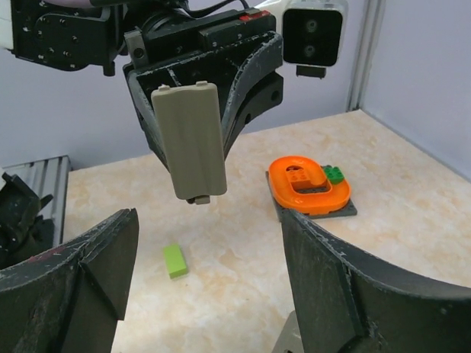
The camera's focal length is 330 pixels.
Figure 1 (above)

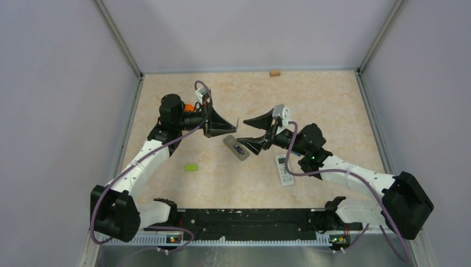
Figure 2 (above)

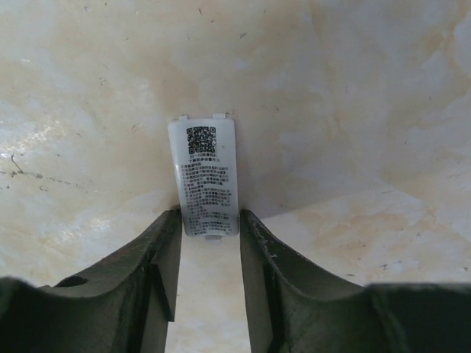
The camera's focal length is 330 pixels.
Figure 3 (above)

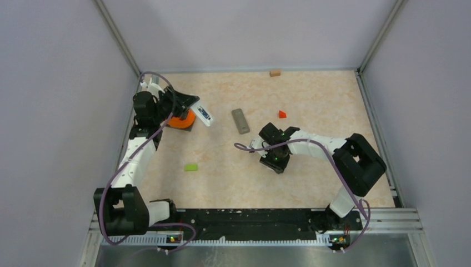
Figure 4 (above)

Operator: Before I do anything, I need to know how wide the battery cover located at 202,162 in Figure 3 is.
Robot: 2.4 cm
